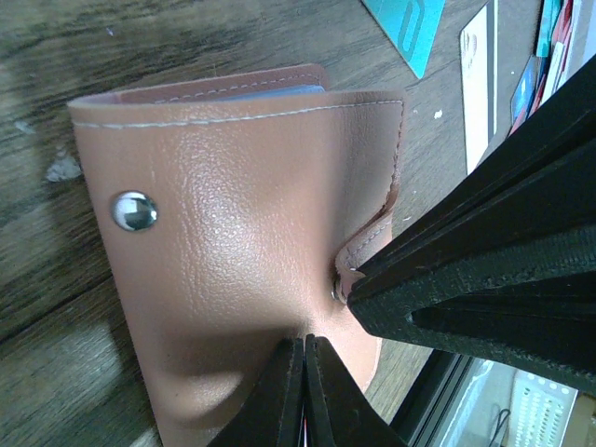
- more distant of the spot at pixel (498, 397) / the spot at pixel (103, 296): spot at pixel (498, 397)
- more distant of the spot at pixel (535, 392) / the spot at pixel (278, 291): spot at pixel (535, 392)
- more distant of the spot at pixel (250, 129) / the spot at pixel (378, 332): spot at pixel (378, 332)
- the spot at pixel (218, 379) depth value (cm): 8.0
